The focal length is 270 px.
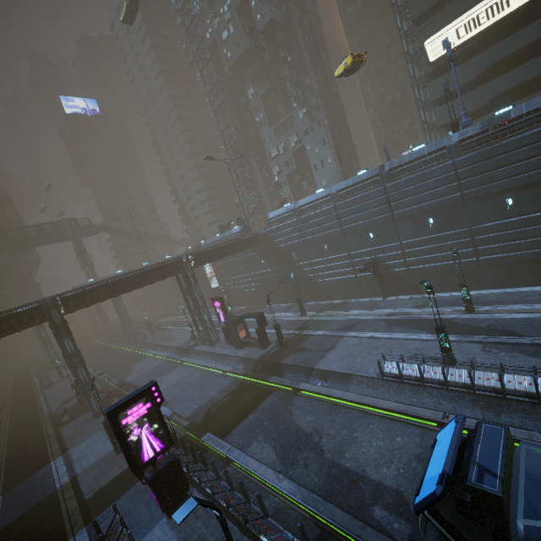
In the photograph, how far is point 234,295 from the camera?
5153cm

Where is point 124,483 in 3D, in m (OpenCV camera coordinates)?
(-8.59, 12.52, 15.93)

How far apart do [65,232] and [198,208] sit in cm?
3187

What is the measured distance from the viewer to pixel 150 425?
12.7 meters

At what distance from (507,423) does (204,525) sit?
14472mm

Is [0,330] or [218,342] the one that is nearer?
[0,330]

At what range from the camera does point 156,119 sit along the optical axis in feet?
246

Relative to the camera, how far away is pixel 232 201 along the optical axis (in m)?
76.8

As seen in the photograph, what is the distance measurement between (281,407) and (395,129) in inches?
2475

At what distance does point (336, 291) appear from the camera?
1407 inches

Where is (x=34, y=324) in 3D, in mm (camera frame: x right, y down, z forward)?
(-20458, 4648, 23422)

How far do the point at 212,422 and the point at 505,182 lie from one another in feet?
96.9

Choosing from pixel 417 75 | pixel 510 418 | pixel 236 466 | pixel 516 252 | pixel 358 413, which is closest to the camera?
pixel 510 418

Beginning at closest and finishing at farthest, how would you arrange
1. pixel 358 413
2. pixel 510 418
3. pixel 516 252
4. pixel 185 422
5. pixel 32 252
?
pixel 510 418
pixel 358 413
pixel 185 422
pixel 516 252
pixel 32 252

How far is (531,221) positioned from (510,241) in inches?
79.8

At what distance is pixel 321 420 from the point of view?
17.1m

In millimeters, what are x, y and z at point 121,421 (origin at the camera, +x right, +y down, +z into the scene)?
(-6593, 6668, 11953)

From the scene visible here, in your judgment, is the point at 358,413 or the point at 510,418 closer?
the point at 510,418

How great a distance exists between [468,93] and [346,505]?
39151mm

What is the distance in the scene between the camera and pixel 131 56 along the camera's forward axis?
242 ft

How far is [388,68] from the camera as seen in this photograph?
185ft

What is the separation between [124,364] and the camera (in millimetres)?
43750

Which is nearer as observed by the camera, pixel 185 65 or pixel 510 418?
pixel 510 418
